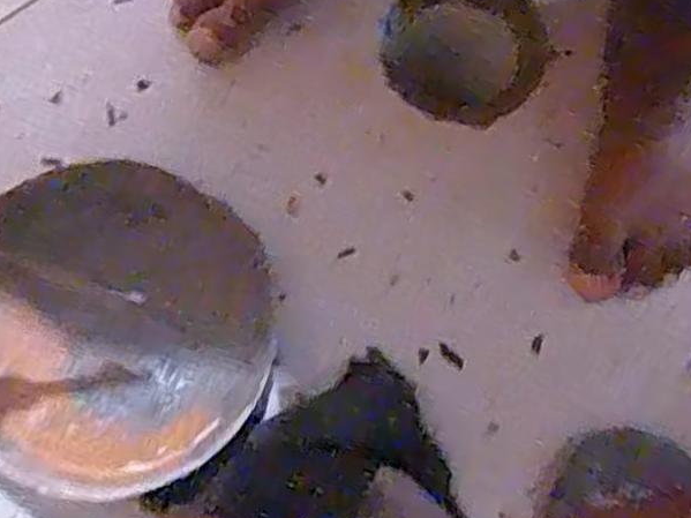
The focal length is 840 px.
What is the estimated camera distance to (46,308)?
1.742ft

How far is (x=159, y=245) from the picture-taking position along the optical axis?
1.809 feet

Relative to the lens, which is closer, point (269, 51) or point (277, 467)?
point (277, 467)

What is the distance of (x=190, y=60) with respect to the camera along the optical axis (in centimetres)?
57.4

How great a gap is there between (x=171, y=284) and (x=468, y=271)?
0.194 meters

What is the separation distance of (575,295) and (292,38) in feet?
0.852

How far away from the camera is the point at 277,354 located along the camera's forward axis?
53.6cm

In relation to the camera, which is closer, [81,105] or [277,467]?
[277,467]

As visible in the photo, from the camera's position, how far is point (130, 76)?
1.891 ft

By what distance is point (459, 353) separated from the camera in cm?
54.5

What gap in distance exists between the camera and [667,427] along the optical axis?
526 mm

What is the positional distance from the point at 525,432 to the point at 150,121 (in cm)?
32.0

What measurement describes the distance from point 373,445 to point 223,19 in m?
0.300

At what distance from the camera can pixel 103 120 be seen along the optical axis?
1.875 feet

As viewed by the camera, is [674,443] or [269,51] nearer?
[674,443]

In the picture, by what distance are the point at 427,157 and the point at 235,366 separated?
186mm

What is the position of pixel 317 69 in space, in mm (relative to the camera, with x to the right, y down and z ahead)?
(-19, -132, 577)

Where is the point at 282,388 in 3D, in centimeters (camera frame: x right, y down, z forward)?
(-3.9, 7.9, 53.1)

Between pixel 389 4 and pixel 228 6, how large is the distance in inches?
4.40

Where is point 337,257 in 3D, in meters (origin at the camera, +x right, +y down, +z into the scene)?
(-0.005, -0.001, 0.554)

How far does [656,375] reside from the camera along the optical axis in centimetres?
53.5
